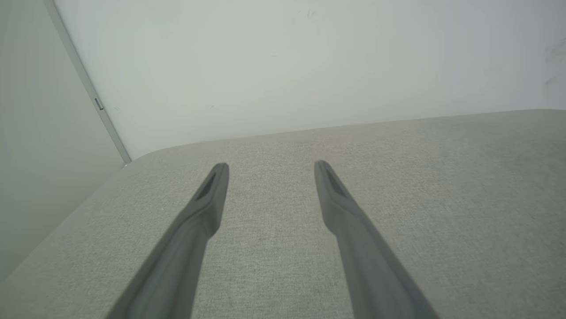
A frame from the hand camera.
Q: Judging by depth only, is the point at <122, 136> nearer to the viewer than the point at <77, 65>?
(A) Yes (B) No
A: (B) No
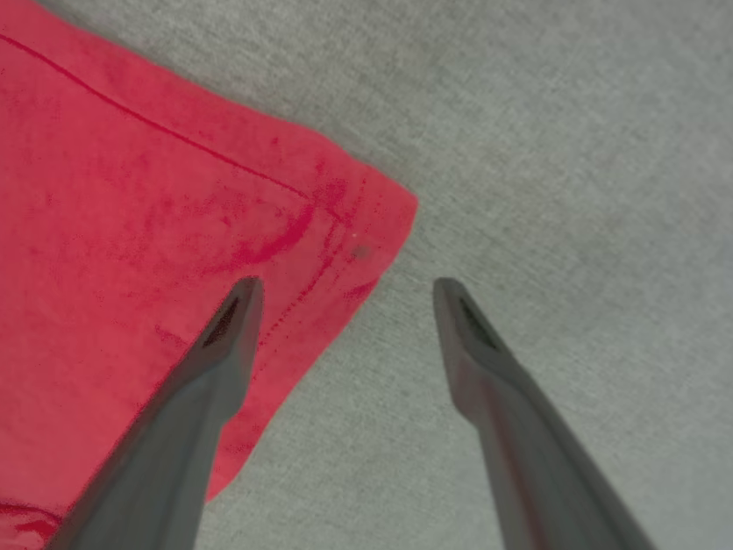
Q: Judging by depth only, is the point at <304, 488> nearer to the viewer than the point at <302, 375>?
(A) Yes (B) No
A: (B) No
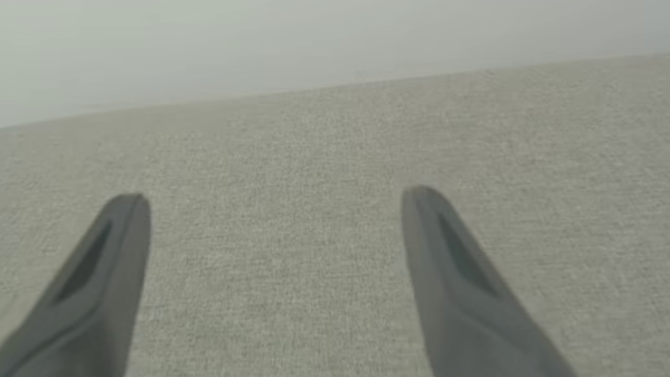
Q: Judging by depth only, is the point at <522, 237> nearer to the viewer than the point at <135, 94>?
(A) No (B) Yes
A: (B) Yes
